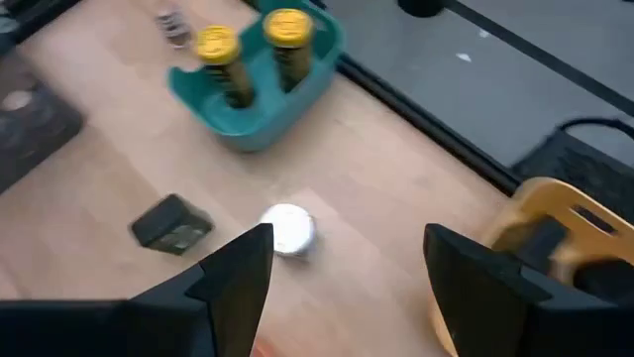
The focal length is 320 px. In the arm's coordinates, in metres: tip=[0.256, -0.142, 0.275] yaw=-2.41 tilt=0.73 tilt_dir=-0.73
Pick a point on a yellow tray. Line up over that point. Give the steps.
Yellow tray: pixel (555, 212)
Spot straight below the gripper: (351, 283)
Offset right in the image: about 0.195 m
Offset up in the image: about 0.059 m
Image right, in the arm's axes = (cos(yaw), sin(yaw)) = (cos(-2.41), sin(-2.41)) = (-0.744, -0.668)
Image up, in the arm's axes = (-sin(yaw), cos(yaw)) = (0.668, -0.744)
Move = offset right * image right + offset up * image up = 0.195 * (-0.744, -0.668) + 0.059 * (0.668, -0.744) = (-0.106, -0.174) m
Goal = tip + move = (0.256, -0.142) + (-0.106, -0.174) = (0.150, -0.316) m
Length of the move = sqrt((-0.106)^2 + (-0.174)^2) = 0.204 m
Already lined up (within 0.02 m)? 0.204 >= 0.02, so no
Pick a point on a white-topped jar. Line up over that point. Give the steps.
White-topped jar: pixel (288, 230)
Spot straight below the gripper: (351, 283)
Offset right in the image: about -0.055 m
Offset up in the image: about 0.040 m
Image right, in the arm's axes = (cos(yaw), sin(yaw)) = (cos(-2.41), sin(-2.41)) = (-0.744, -0.668)
Image up, in the arm's axes = (-sin(yaw), cos(yaw)) = (0.668, -0.744)
Move = offset right * image right + offset up * image up = -0.055 * (-0.744, -0.668) + 0.040 * (0.668, -0.744) = (0.068, 0.007) m
Goal = tip + move = (0.256, -0.142) + (0.068, 0.007) = (0.324, -0.135) m
Length of the move = sqrt(0.068^2 + 0.007^2) = 0.068 m
Already lined up (within 0.02 m)? 0.068 >= 0.02, so no
